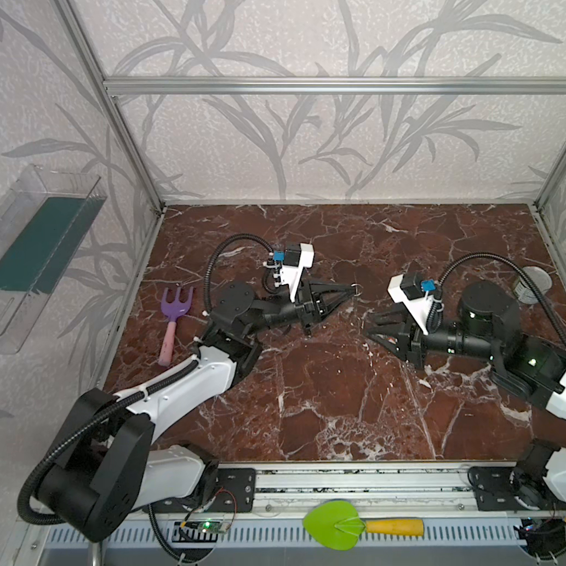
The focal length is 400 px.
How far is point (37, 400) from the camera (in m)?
0.782
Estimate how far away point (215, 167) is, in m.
1.182
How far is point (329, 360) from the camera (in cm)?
92.5
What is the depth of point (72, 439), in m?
0.406
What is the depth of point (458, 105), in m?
1.038
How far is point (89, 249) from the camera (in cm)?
94.6
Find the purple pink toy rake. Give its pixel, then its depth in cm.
(173, 310), 99.0 cm
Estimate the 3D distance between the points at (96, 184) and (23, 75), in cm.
23.6
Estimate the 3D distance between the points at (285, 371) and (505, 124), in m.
0.845
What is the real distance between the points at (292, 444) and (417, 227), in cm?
66.9
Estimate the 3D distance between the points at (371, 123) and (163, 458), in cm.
86.8
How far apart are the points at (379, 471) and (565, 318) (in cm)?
58.5
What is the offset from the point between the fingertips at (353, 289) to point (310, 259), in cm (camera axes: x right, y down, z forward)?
-7.0, -5.4, -5.4
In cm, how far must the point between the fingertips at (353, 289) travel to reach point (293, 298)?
10.6
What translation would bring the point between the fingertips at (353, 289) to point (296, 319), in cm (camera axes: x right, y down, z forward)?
-9.6, 4.7, -2.3
